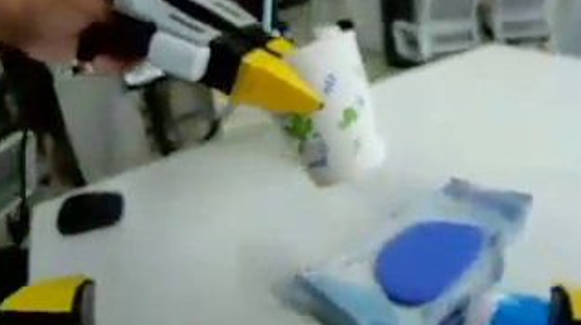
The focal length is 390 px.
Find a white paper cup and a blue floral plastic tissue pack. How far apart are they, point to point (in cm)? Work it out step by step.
White paper cup: at (337, 142), depth ≈ 23.2 cm
Blue floral plastic tissue pack: at (394, 294), depth ≈ 27.3 cm
Offset across the image ≈ 13.0 cm
Depth offset = 27.3 - 23.2 = 4.1 cm
Straight-line distance = √(offset across the image² + depth offset²) = √(13.0² + 4.1²) = 13.6 cm
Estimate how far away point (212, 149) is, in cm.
60.2
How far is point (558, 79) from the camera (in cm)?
70.4
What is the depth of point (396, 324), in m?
0.245
